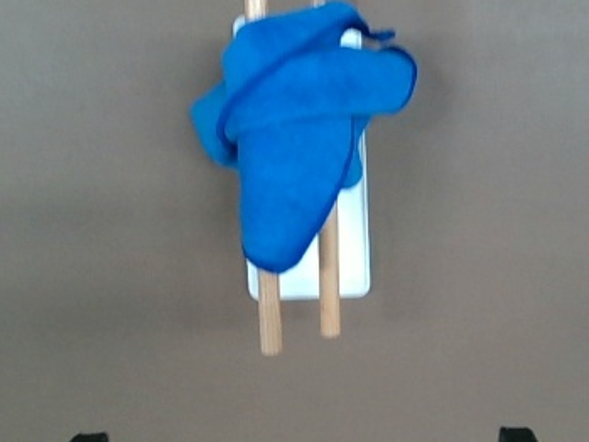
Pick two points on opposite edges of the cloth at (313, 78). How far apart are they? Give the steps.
Actual span ≈ 15.2 cm
Opposite edges: (239, 200), (356, 10)
Span in the image = √((356 − 239)² + (200 − 10)²) = 223 px
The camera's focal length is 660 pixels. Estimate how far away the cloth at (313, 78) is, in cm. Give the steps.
Depth = focal length × actual span / span in the image = 660 × 15.2 / 223 = 45.0 cm
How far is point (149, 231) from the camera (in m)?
0.570
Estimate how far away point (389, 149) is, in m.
0.563
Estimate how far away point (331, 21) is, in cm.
42.8
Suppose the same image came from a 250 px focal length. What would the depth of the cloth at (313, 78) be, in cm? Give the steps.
Depth = focal length × actual span / span in the image = 250 × 15.2 / 223 = 17.0 cm
